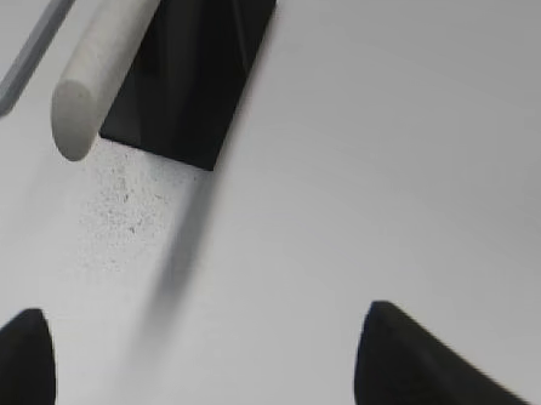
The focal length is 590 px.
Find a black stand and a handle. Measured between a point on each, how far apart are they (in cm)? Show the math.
Black stand: at (174, 107), depth ≈ 35.0 cm
Handle: at (104, 55), depth ≈ 22.6 cm
Difference in the image plane ≈ 1.8 cm
Depth difference = 35.0 - 22.6 = 12.4 cm
Total distance = sqrt(difference in the image plane^2 + depth difference^2) = sqrt(1.8^2 + 12.4^2) = 12.5 cm
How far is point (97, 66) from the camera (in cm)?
22.1
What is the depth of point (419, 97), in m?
0.410
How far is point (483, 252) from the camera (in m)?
0.363
